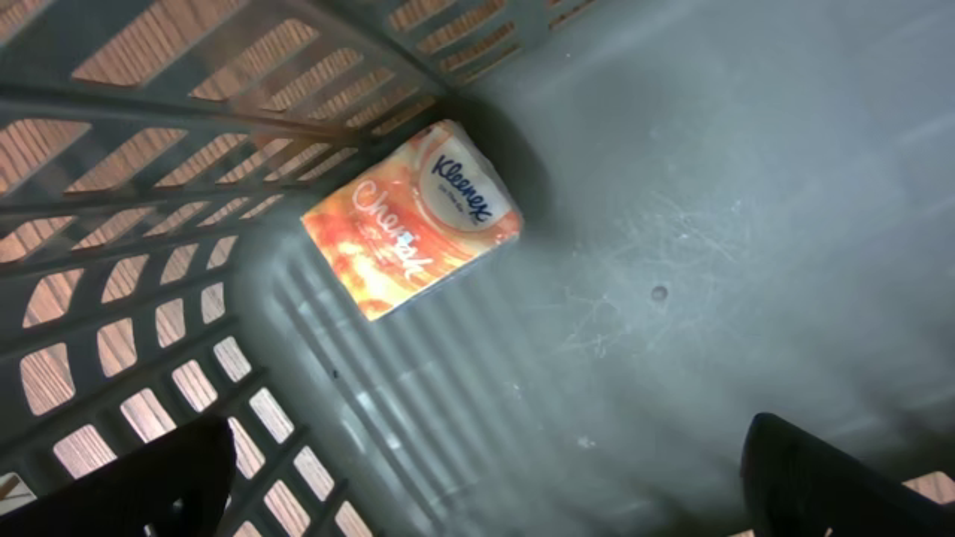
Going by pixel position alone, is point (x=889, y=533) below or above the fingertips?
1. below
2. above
1
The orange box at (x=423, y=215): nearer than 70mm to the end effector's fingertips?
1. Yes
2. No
2
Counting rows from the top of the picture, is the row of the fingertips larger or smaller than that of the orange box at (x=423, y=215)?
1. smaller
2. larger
2
